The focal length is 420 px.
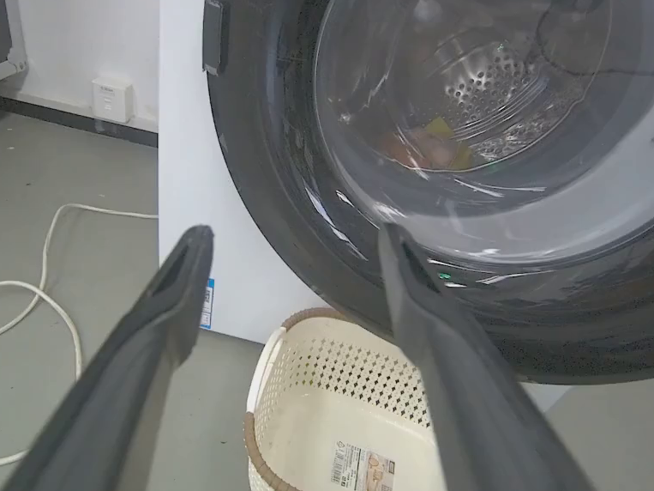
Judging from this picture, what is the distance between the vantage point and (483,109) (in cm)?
43.4

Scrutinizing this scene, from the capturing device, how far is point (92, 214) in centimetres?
83.7

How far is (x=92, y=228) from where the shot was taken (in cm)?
80.5

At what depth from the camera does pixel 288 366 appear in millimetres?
583

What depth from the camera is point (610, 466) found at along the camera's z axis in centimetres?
66.8

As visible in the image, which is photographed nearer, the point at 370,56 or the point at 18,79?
the point at 370,56

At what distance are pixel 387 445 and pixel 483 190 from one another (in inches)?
14.74

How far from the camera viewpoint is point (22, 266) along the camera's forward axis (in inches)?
27.65

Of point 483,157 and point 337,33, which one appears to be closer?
point 337,33

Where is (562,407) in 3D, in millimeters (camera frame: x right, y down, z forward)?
(386, 265, 726)

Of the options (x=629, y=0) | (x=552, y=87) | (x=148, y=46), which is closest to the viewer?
(x=629, y=0)

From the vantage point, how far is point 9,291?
0.658 m

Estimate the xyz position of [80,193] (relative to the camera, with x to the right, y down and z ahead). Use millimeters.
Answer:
(-545, -112, 881)

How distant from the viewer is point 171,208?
511 mm

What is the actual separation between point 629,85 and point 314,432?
0.547 meters

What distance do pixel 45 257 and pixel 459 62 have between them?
0.742 m

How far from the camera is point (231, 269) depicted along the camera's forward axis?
1.848ft

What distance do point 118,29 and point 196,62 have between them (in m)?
0.716

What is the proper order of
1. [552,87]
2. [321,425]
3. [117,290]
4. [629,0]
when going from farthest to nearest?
[117,290] → [321,425] → [552,87] → [629,0]

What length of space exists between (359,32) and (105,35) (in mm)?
828

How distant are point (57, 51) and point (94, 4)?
0.570 ft

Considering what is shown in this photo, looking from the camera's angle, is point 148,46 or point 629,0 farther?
point 148,46

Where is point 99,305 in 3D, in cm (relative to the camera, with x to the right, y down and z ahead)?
(-37.5, 9.9, 67.5)
